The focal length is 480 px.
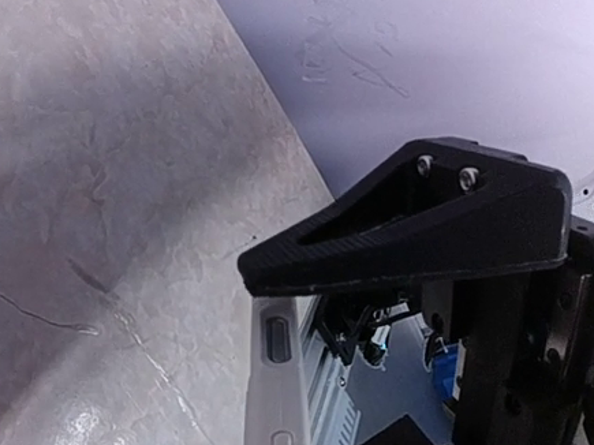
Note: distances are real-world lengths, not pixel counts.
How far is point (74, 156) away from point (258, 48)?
0.46 m

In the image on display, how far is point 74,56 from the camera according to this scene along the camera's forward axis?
12.53 inches

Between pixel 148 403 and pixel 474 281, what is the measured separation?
20.3 cm

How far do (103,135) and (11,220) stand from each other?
10.9 cm

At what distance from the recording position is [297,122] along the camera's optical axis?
2.362 ft

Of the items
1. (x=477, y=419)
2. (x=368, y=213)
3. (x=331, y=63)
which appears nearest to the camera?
(x=368, y=213)

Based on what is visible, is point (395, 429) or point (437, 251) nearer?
point (437, 251)

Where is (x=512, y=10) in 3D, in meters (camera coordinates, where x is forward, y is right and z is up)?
(0.576, 0.296, 0.293)

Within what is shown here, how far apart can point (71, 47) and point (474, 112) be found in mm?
536

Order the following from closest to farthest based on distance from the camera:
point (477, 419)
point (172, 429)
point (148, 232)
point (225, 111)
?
point (477, 419) → point (172, 429) → point (148, 232) → point (225, 111)

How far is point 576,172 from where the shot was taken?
2.118 ft

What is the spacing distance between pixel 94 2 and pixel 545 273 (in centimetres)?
39.6

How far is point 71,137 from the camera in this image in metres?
0.29

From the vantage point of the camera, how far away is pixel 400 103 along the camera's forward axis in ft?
2.20

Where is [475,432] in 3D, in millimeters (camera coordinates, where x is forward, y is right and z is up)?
(159, 67, -76)

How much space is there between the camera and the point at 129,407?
0.25 meters

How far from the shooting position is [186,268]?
344mm

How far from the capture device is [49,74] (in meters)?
0.29

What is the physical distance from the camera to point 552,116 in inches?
24.51

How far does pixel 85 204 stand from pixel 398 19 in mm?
512

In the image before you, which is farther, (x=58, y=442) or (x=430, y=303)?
(x=58, y=442)

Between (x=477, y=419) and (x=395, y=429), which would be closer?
(x=477, y=419)

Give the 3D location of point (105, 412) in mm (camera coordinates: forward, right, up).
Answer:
(234, -104, -103)
